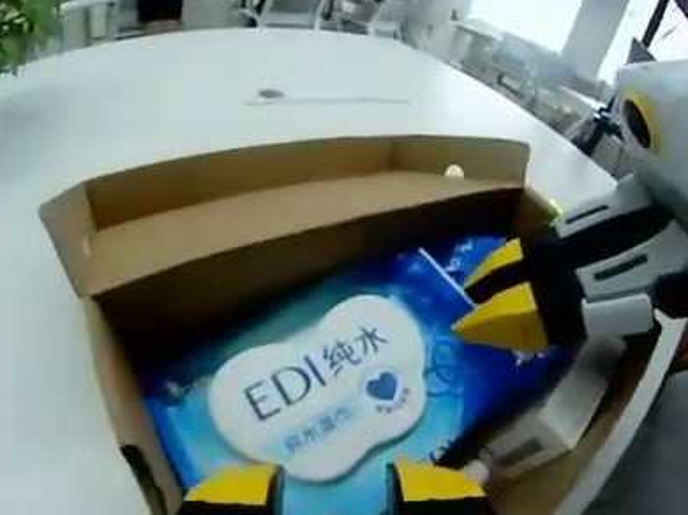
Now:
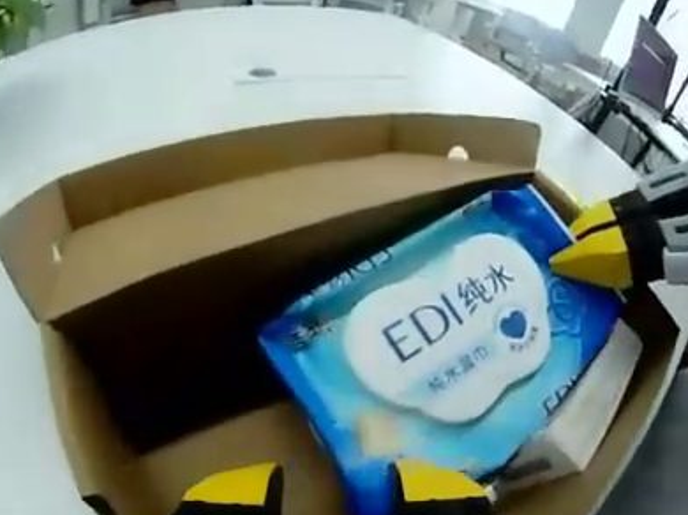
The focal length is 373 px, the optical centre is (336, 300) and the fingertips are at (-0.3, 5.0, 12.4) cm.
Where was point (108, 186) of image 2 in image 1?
[133, 191]
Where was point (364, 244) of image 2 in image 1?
[371, 246]
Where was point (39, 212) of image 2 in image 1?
[75, 205]
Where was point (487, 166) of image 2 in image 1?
[481, 182]
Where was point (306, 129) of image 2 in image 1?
[314, 147]
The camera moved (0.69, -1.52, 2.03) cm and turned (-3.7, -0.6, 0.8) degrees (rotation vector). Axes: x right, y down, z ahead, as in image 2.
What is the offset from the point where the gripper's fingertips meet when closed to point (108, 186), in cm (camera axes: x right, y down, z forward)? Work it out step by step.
In image 1: (133, 191)
Lens distortion: too large to triangulate
Depth by eye ≈ 21.5 cm
Right of the camera ≈ -15.9 cm
Down from the camera ≈ -7.9 cm
Offset = (right, down, depth) - fingertips = (-15.9, -7.9, 21.5) - (-0.3, 5.0, 12.4) = (-15.6, -12.9, 9.1) cm
If I closed now, would that point be between the fingertips? no
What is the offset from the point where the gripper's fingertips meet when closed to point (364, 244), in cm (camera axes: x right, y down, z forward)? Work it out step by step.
In image 1: (371, 246)
Lens distortion: small
With the camera's turn undone = (371, 246) rotated by (3.7, 0.6, -0.8) degrees = (374, 221)
Parallax in y = 221 - 244 = -23 px
Pixels from centre = 221 - 300 = -79 px
Depth = (focal length × move down - pixels from centre × move ahead) / parallax = (373 × (-1.52) - (-79) × 2.03) / (-23) = (-566.96 - (-160.37)) / (-23) = -406.59 / (-23) = 17.7 cm
Right of the camera = (x - centre x) × depth / focal length = (364 - 336) × 17.7 / 373 = 1.3 cm
Down from the camera = (y - centre y) × depth / focal length = (244 - 300) × 17.7 / 373 = -2.7 cm
Offset = (right, down, depth) - fingertips = (1.3, -2.7, 17.7) - (-0.3, 5.0, 12.4) = (1.6, -7.7, 5.3) cm
If I closed now, would that point be between the fingertips? no
